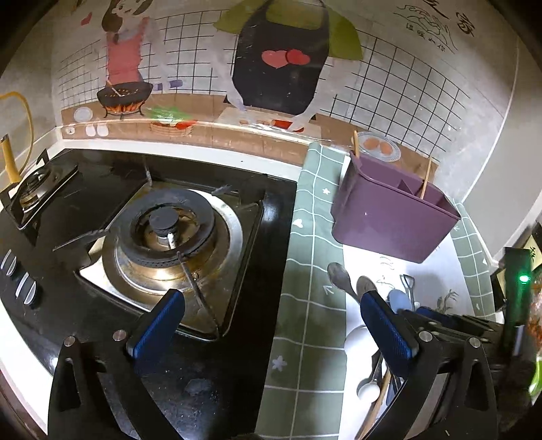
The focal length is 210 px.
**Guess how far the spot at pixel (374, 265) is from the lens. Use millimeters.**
266 mm

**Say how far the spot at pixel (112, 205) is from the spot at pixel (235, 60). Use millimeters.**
331 mm

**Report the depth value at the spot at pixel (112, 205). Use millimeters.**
247 mm

